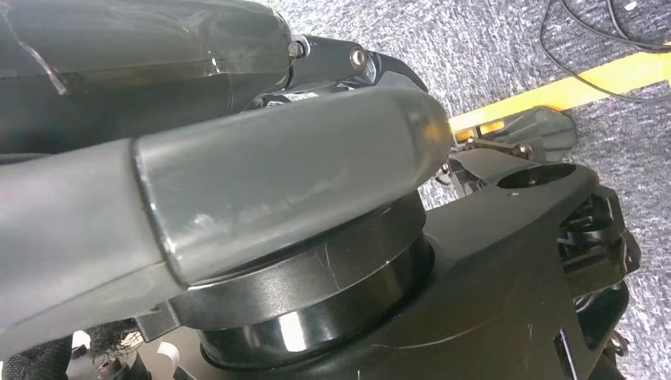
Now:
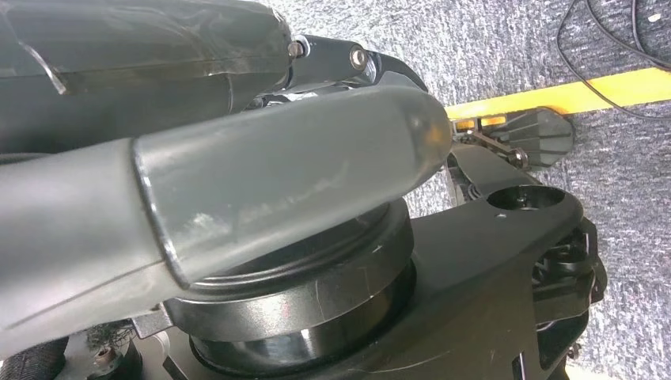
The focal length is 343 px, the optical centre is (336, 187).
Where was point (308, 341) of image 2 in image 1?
[324, 318]
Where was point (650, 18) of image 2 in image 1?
[627, 7]
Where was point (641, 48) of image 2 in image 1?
[624, 36]
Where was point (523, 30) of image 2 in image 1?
[506, 37]
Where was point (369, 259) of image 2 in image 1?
[379, 221]
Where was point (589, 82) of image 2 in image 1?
[581, 76]
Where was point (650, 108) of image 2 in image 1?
[646, 91]
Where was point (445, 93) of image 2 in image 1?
hidden
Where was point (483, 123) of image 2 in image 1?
[483, 130]
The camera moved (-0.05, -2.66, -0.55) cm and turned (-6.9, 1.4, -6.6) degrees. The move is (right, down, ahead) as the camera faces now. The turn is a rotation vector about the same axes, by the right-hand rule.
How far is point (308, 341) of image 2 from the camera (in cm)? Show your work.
Same point in image 1: (324, 318)
Lens distortion: small
Corrected for the turn = (324, 318) rotated by (6.9, -1.4, 6.6) degrees = (304, 270)
Shift in y = 270 - 341 = -71 px
Pixels from centre = 270 - 187 = 83 px
Depth = (focal length * move down - pixels from centre * move ahead) / shift = (343 * (-2.66) - 83 * (-0.55)) / (-71) = (-912.38 - (-45.65)) / (-71) = -866.73 / (-71) = 12.2 cm
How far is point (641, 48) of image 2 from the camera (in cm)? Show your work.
Same point in image 1: (624, 36)
Lens distortion: small
Corrected for the turn = (624, 36) rotated by (6.9, -1.4, 6.6) degrees = (644, 24)
Shift in y = 24 - 48 = -24 px
Pixels from centre = 24 - 187 = -163 px
Depth = (focal length * move down - pixels from centre * move ahead) / shift = (343 * (-2.66) - (-163) * (-0.55)) / (-24) = (-912.38 - 89.65) / (-24) = -1002.03 / (-24) = 41.8 cm
